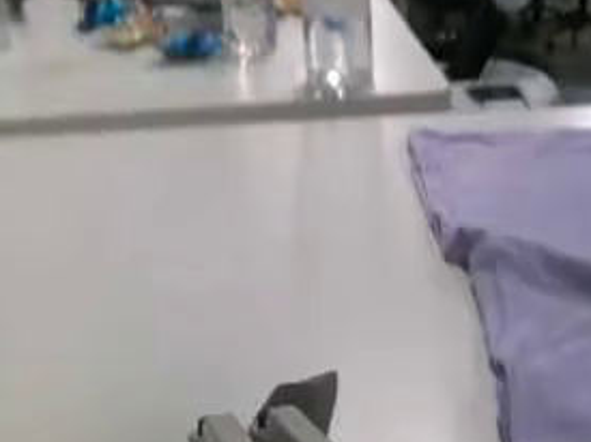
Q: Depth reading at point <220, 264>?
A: 38.6 cm
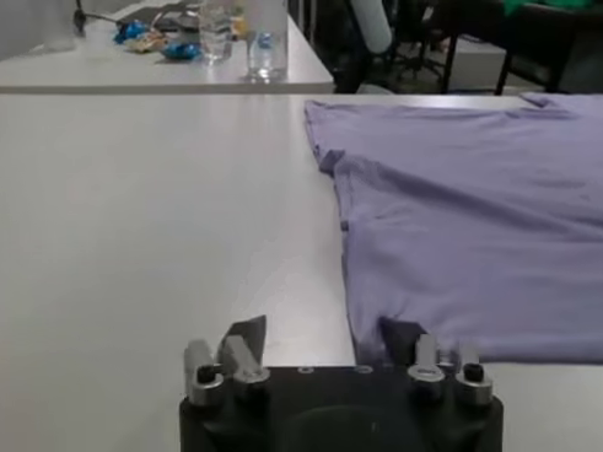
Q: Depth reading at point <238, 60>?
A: 75.1 cm
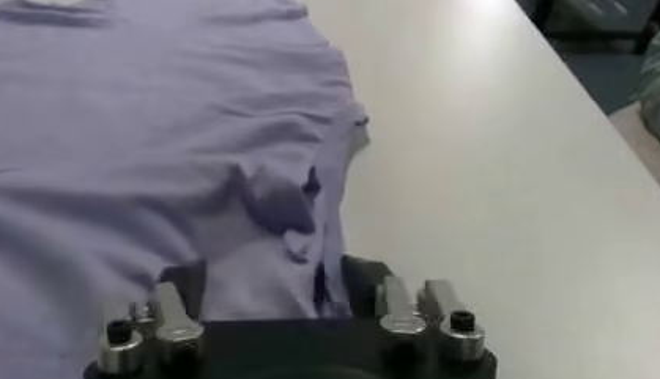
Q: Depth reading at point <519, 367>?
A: 19.7 cm
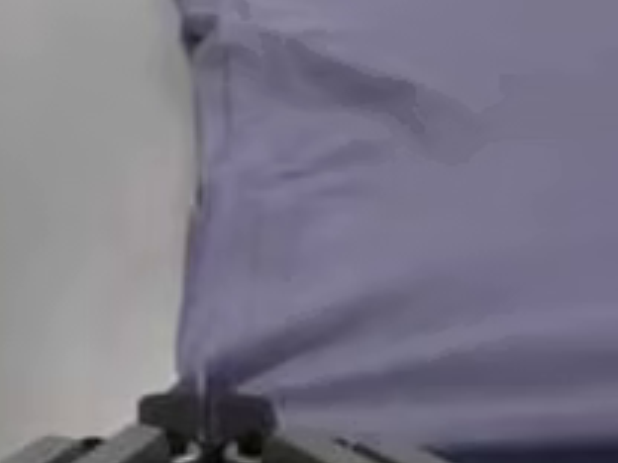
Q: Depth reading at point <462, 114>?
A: 34.0 cm
